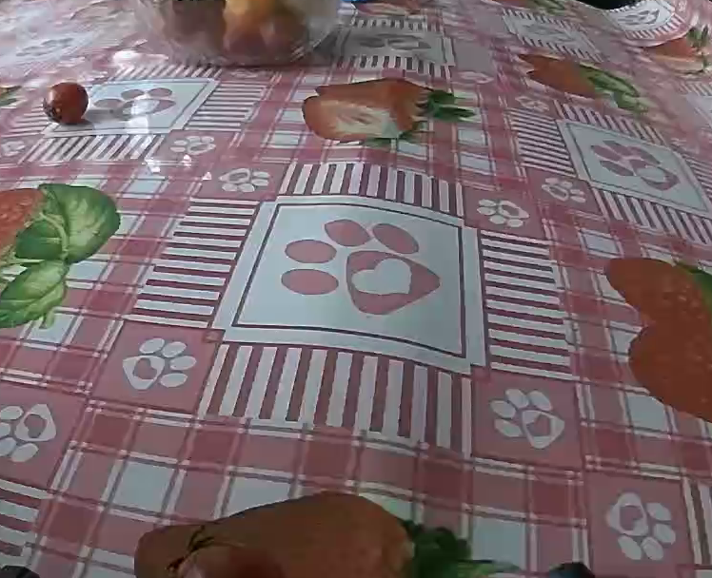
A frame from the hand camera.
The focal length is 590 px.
| camera proximity the surface at column 89, row 67 vs the table located at column 497, row 424 | The table located at column 497, row 424. |
| sensor-to-surface at column 663, row 225 distance | 23 centimeters. |
| estimated depth of the surface at column 149, row 195 | 21 centimeters. |
| the surface at column 32, row 390 z distance from camera | 14 centimeters. |
| the surface at column 353, row 246 depth value | 19 centimeters. |
| the surface at column 704, row 304 distance to camera | 19 centimeters. |
| the surface at column 395, row 154 distance to camera | 24 centimeters. |
| est. distance the table located at column 497, row 424 to the surface at column 704, row 304 | 11 centimeters. |
